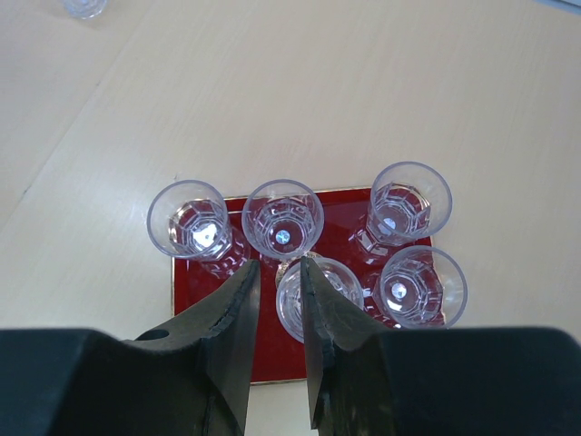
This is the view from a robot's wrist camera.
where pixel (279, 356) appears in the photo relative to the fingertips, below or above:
below
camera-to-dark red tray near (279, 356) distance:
12.5 inches
